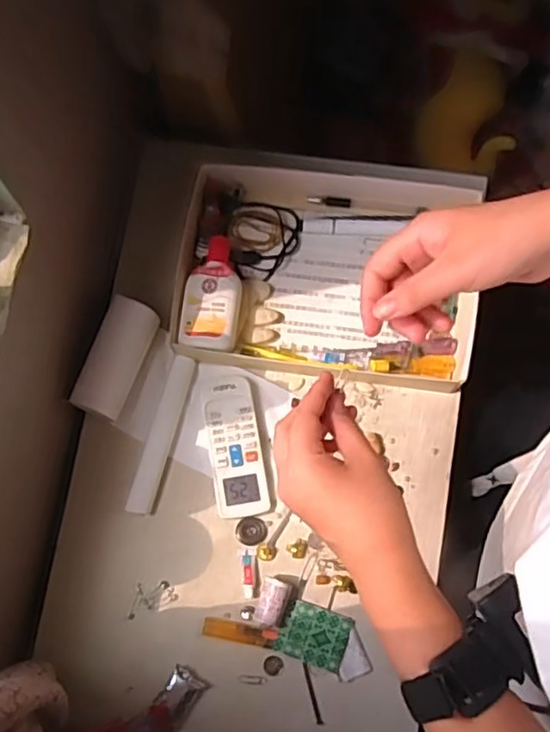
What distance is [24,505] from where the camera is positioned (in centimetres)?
64.5

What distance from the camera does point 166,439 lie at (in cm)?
67.8

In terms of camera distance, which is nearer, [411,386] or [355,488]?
[355,488]

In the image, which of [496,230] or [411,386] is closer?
[496,230]

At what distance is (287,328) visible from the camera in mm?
721

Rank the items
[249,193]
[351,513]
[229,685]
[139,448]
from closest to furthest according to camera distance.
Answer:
[351,513]
[229,685]
[139,448]
[249,193]

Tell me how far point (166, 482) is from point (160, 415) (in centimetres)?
7.2

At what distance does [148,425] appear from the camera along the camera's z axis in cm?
68.3

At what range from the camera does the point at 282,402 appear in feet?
2.270

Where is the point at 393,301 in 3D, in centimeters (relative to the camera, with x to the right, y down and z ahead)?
(7.3, -3.7, 41.6)

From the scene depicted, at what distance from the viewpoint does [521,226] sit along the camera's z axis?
1.251ft

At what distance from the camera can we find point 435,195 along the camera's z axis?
2.396ft

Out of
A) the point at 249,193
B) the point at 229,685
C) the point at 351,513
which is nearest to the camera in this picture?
the point at 351,513

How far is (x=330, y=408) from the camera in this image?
0.439 metres

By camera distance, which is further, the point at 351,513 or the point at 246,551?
the point at 246,551

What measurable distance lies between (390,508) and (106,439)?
15.67 inches

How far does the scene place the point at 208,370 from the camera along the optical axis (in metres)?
0.704

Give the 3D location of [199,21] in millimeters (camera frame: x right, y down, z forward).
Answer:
(-71, -305, 647)

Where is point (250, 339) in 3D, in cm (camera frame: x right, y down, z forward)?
(-2.8, -2.4, 71.7)

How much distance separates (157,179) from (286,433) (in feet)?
1.689

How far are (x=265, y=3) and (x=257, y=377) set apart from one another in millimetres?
648

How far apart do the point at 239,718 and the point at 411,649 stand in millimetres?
327

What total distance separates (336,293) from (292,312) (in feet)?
0.175
